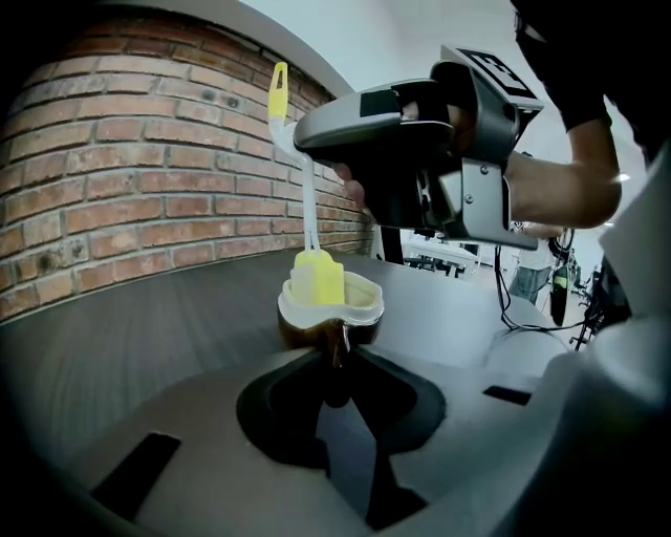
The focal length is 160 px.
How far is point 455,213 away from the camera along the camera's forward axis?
0.075 m

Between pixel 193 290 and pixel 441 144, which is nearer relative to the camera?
pixel 441 144

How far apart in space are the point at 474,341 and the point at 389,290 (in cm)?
17.6

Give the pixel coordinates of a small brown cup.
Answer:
(330, 314)

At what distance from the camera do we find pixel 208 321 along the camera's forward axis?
164 mm

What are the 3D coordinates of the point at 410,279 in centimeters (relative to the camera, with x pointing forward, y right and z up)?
(38.1, 19.1, -3.5)

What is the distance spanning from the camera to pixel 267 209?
45.8cm

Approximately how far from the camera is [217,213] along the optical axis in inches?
13.26

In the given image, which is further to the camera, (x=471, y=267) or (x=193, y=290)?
(x=471, y=267)

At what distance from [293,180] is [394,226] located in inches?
19.95

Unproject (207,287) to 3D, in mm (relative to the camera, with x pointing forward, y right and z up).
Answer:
(241, -235, -41)

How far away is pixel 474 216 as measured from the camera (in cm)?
6.8

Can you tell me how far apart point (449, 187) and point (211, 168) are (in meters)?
0.470

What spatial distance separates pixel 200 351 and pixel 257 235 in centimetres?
39.1

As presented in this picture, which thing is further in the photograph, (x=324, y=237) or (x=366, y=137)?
(x=324, y=237)

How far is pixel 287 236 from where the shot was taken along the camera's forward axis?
552 millimetres

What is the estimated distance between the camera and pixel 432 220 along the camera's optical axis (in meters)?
0.109

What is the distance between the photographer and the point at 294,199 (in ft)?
1.747
